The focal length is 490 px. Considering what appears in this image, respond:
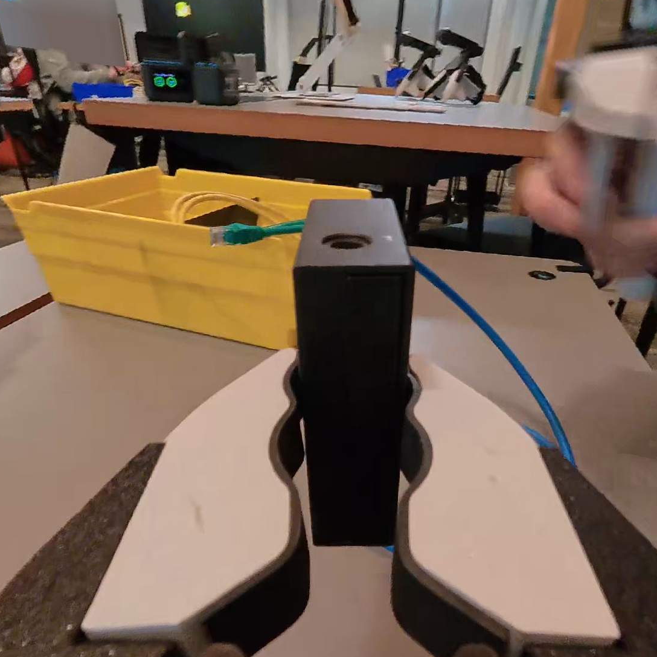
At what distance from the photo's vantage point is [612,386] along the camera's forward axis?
388mm

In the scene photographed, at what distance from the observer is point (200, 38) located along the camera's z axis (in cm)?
82.6

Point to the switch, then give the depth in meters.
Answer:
[352, 384], 0.106 meters

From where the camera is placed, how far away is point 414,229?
1.44 m

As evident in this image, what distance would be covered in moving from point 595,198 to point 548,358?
10.40 inches

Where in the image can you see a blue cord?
[501, 345]

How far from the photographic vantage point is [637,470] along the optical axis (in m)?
0.29

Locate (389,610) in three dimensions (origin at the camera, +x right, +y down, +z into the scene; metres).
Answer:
(0.029, 0.131, 0.206)

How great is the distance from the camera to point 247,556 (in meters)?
0.07

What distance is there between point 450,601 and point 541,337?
0.46 m

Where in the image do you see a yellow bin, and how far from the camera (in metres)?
(148, 259), 0.439 metres

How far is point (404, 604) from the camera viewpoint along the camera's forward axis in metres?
0.07

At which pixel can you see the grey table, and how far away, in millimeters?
(23,416), 341 millimeters

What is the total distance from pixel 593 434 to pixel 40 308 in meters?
0.52

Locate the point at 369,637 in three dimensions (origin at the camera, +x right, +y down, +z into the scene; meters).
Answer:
(0.018, 0.135, 0.194)

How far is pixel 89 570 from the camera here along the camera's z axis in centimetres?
6.7

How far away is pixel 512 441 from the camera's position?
0.09 m

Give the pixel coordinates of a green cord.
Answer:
[255,233]
